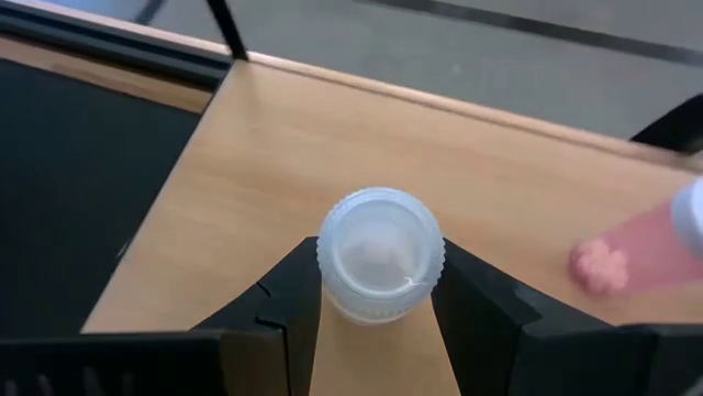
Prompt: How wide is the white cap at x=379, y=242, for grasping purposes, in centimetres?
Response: 3.1 cm.

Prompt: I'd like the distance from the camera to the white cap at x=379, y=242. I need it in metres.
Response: 0.087 m.

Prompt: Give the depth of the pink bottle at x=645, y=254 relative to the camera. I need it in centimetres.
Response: 10.6 cm.

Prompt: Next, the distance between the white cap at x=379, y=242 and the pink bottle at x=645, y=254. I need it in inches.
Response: 3.3 in.

